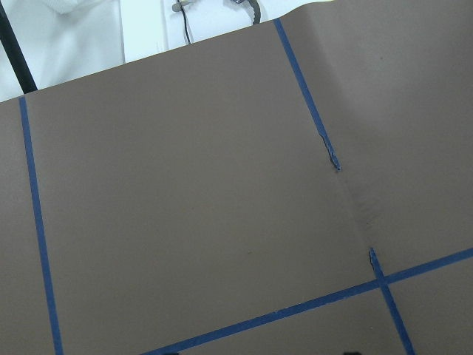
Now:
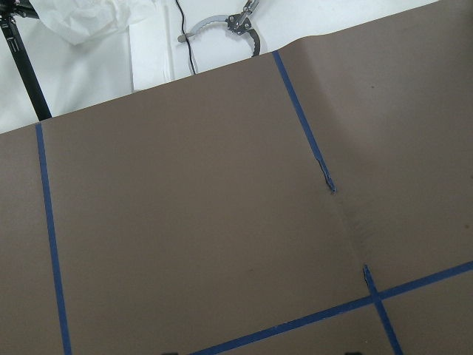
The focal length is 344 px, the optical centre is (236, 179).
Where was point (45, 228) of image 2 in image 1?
[31, 208]
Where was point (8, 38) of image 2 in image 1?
out of view
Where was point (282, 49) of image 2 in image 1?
[284, 17]
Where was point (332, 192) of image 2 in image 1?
[336, 171]
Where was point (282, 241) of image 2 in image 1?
[283, 222]
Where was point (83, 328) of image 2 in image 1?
[73, 313]
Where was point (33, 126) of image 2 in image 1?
[16, 100]
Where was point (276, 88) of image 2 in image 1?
[277, 58]
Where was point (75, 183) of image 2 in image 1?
[62, 160]
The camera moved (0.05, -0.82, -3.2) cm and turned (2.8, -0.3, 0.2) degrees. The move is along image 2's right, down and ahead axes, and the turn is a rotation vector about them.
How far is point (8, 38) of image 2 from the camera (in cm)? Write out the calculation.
Match in image 1: out of view, so can't triangulate
Depth ≈ 57.8 cm
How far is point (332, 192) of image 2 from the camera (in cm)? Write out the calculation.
Match in image 1: (336, 171)
Lens distortion: small
Corrected for the turn = (336, 171) rotated by (-2.8, 0.3, -0.2) degrees = (338, 187)
Parallax in x = 338 - 332 = 6 px, too small to triangulate
Depth ≈ 48.7 cm
